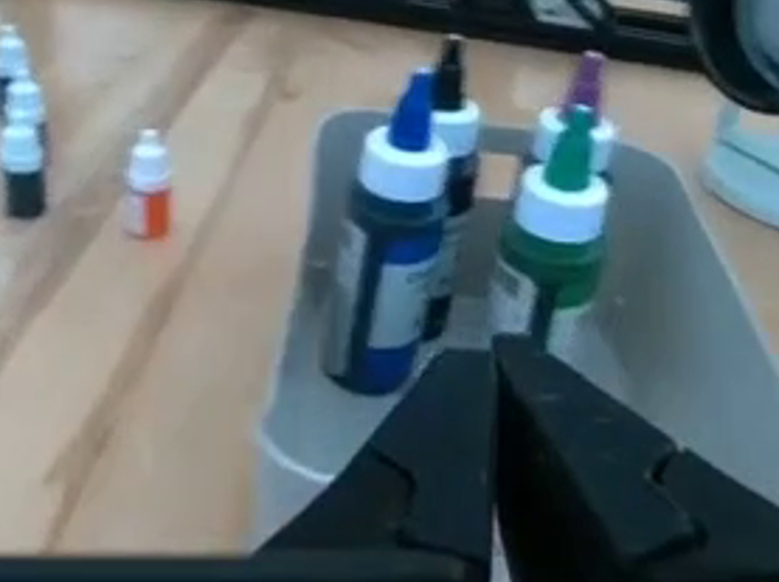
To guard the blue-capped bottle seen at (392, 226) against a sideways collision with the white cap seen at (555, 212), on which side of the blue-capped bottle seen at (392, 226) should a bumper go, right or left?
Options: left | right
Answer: right
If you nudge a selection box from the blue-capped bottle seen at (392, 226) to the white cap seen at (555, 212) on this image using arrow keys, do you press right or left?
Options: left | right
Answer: right
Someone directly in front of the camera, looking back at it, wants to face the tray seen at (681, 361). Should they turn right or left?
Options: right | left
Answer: left
